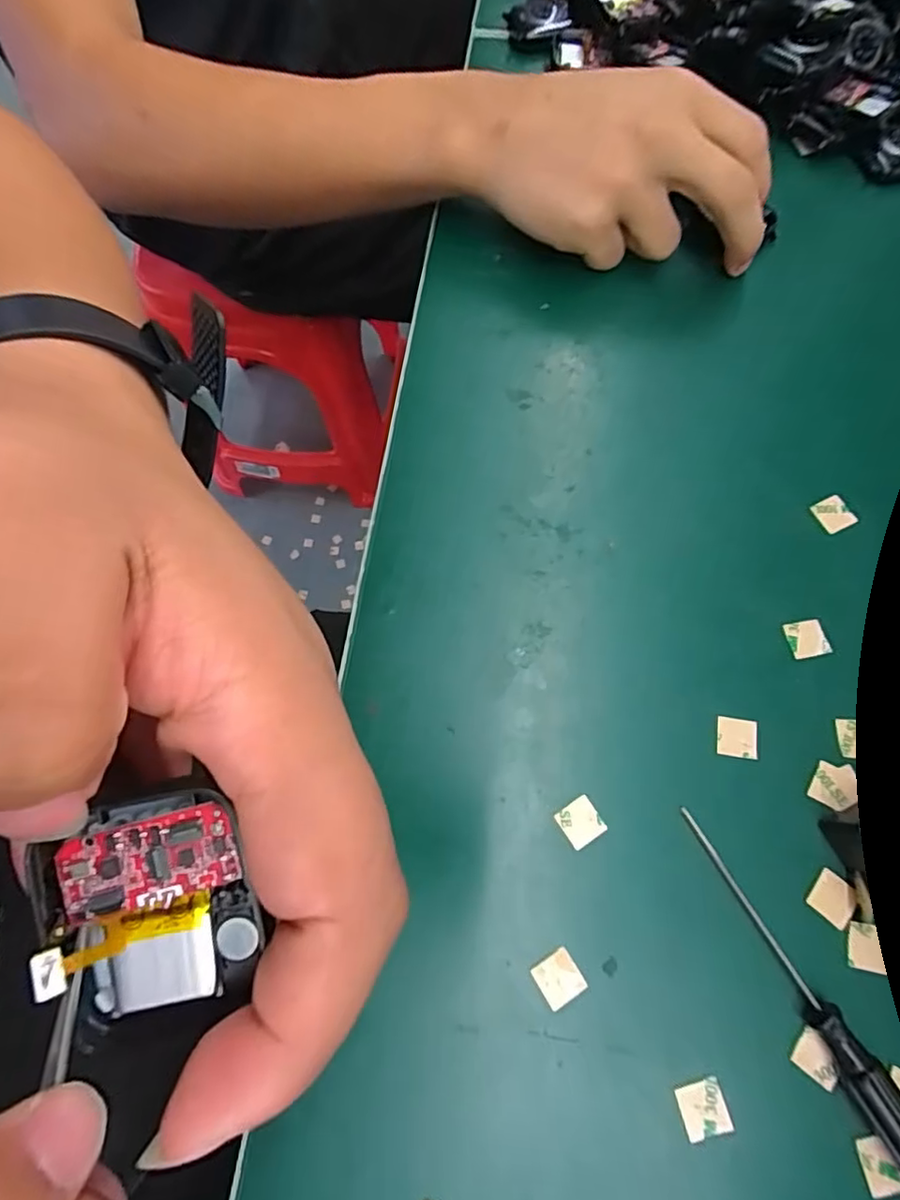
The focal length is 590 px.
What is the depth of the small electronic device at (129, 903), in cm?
10.3
